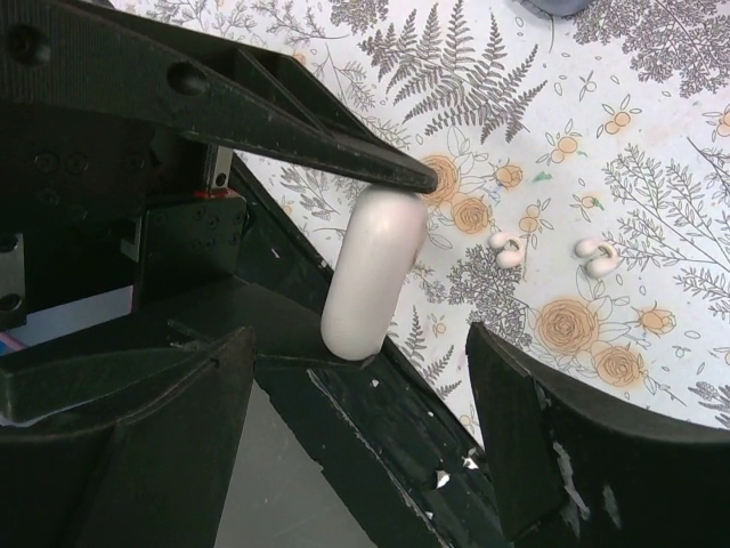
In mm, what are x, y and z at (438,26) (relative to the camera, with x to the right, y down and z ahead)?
(58, -199, 351)

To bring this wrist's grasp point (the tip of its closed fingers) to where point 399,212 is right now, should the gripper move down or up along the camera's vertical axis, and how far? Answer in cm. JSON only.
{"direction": "up", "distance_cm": 4.0}

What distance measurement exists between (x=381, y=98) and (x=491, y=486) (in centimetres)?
32.1

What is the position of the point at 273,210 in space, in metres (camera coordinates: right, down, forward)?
(-0.086, -0.064, 0.420)

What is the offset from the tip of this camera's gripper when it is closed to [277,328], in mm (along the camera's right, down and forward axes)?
(-33, 0, 27)

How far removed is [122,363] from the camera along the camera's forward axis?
14.5cm

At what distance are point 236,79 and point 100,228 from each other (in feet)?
0.230

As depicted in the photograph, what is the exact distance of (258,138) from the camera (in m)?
0.124

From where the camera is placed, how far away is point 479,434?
341 millimetres

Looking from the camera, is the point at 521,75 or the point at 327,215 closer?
the point at 521,75

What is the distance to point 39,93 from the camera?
0.099 meters

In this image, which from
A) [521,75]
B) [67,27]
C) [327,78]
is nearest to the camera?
[67,27]

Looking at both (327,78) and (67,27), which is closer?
(67,27)

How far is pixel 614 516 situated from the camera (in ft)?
0.211

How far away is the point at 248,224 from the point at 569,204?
28.3 centimetres

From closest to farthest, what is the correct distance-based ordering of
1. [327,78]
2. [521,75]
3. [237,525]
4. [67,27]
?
[67,27] → [521,75] → [327,78] → [237,525]

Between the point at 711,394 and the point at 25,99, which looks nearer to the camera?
the point at 25,99

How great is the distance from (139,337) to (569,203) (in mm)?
284

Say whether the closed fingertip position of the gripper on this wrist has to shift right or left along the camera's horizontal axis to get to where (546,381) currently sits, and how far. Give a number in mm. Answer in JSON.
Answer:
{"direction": "right", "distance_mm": 40}

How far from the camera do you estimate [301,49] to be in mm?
402

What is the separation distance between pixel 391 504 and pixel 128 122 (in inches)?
13.62

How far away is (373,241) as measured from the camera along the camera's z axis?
14.2 cm

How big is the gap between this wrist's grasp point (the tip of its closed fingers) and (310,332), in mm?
37

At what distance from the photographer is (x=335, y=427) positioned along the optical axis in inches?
15.44

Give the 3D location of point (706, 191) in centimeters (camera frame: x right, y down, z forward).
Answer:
(21.7, -5.6, 28.2)

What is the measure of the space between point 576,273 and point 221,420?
0.275 m

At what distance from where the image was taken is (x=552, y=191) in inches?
12.55
